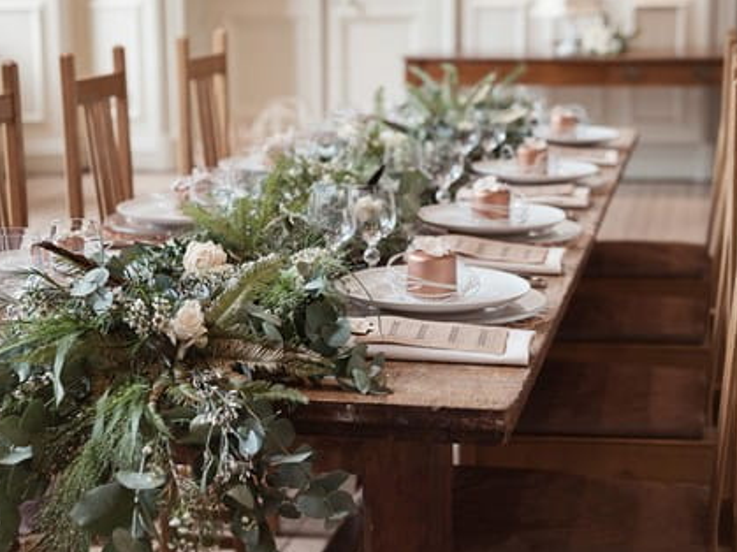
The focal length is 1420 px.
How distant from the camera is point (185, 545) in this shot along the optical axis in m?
1.54

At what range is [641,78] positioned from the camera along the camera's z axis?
288 inches

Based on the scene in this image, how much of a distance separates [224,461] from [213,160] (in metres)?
2.67

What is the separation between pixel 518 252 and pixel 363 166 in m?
0.49

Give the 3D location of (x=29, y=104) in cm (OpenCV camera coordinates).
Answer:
(-195, -99, 813)

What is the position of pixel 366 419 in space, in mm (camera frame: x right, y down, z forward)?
(-2, 168, 1663)

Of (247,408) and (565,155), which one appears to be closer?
(247,408)

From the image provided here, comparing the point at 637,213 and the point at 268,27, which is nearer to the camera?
the point at 637,213

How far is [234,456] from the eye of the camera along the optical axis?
1.58m

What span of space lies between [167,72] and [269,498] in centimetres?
684

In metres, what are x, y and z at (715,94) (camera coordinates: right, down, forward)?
(1.94, -1.02, 8.02)

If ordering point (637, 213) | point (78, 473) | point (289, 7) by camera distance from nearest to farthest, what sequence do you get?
point (78, 473) → point (637, 213) → point (289, 7)

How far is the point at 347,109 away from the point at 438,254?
177 centimetres

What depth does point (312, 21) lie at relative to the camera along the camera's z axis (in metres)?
8.34

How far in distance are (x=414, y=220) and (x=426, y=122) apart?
109cm

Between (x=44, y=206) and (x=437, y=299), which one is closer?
(x=437, y=299)

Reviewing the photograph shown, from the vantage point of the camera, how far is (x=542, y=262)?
2.44 metres

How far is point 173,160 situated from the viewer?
8271 mm

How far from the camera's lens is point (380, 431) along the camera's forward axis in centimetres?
168

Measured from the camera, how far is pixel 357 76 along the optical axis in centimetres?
837

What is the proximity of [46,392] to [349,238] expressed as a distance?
2.06 ft

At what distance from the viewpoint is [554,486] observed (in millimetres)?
2181

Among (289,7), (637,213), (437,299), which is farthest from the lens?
(289,7)
